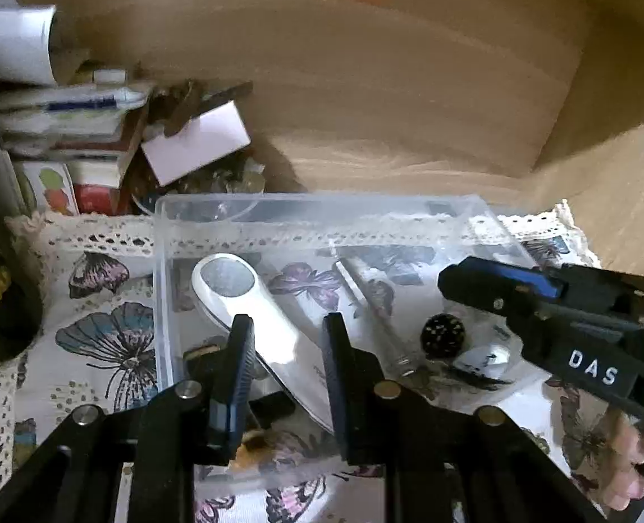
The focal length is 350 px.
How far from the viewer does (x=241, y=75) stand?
253mm

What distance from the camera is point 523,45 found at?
290 millimetres

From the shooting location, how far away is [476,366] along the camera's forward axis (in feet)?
0.712

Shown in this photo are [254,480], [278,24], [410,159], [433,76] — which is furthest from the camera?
[410,159]

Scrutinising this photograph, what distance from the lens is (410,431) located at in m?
0.068

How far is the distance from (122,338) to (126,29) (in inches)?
9.05

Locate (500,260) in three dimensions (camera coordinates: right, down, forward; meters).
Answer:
(0.148, 0.001, 0.260)

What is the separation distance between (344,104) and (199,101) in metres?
0.149

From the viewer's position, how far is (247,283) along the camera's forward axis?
0.198m

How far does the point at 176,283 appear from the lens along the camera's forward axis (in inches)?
8.80

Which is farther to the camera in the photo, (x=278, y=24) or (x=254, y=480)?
(x=278, y=24)

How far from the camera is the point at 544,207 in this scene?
420 millimetres

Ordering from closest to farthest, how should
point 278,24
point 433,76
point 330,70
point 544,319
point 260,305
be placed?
1. point 544,319
2. point 260,305
3. point 278,24
4. point 330,70
5. point 433,76

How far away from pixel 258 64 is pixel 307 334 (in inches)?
8.60

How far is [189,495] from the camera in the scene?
5.2 centimetres

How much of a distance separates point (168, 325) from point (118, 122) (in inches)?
4.38

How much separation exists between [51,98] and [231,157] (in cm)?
14.8

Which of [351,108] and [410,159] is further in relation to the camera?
[410,159]

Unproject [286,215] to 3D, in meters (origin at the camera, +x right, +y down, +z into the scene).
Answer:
(-0.025, -0.032, 0.238)

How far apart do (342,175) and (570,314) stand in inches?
11.35

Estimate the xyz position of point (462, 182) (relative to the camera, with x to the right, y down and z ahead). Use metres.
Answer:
(0.188, -0.102, 0.422)

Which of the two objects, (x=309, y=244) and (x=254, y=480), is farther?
(x=309, y=244)

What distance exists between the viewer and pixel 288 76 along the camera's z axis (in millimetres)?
266
